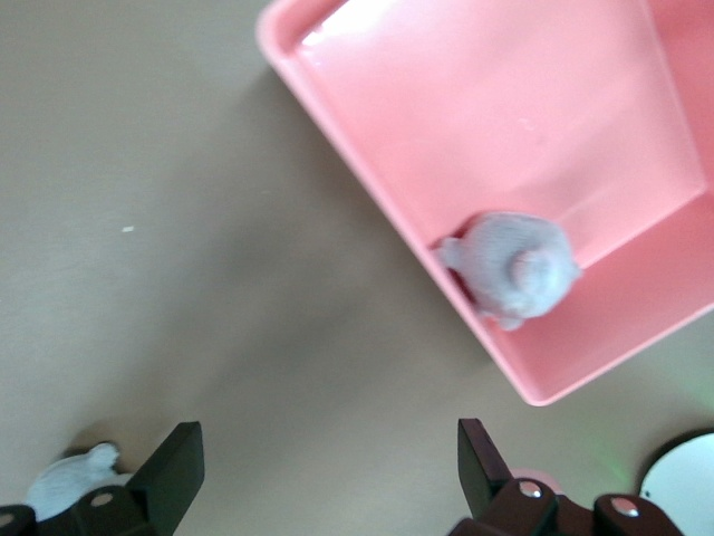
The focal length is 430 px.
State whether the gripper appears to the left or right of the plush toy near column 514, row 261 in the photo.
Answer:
left
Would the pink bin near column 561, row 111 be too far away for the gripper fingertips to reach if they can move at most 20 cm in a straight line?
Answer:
yes
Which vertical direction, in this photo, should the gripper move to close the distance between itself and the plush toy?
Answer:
up
